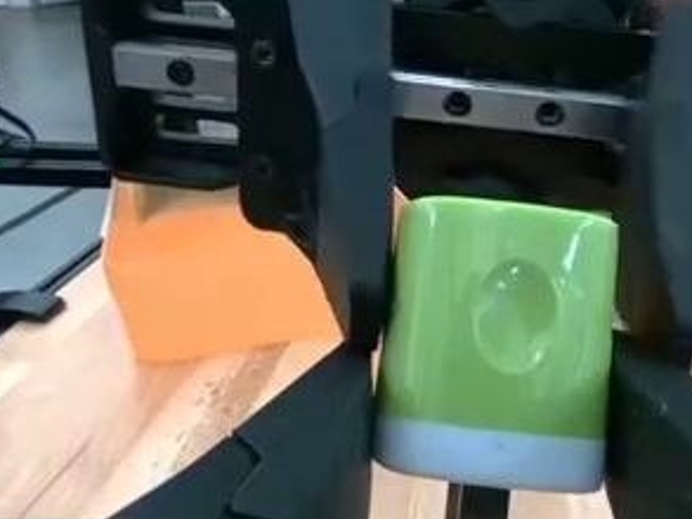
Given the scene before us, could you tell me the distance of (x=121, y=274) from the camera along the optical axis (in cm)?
42.4

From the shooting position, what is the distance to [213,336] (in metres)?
0.449

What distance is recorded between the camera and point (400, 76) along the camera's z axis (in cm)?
16.2

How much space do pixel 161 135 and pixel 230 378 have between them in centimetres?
26.3

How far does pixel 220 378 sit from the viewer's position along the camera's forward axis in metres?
0.432

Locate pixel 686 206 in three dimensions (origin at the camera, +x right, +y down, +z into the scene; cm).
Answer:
(5.2, -0.8, 11.2)

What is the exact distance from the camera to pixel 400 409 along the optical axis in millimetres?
93

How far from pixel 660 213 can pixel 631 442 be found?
1.55 inches

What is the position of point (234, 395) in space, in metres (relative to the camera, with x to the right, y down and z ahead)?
(-0.058, 0.072, 0.417)

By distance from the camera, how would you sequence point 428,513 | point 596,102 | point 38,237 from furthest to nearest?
point 38,237, point 428,513, point 596,102

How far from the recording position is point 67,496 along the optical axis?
1.157 feet

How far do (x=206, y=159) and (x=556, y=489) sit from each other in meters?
0.126

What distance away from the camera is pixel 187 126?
0.187 meters

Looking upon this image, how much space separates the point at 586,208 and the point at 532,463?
9.9cm

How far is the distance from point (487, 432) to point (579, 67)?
0.330ft

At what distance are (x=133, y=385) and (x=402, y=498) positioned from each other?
17.5 centimetres

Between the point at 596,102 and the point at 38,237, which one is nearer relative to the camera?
the point at 596,102

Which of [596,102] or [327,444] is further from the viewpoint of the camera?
[596,102]

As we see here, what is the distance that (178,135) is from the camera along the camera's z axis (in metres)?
0.188

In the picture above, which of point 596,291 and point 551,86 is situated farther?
point 551,86

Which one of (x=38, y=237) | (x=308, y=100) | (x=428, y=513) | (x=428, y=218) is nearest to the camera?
(x=428, y=218)

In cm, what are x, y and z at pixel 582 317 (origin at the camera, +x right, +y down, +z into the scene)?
(2.9, 0.7, 9.3)

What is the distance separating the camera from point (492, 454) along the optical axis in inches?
3.61
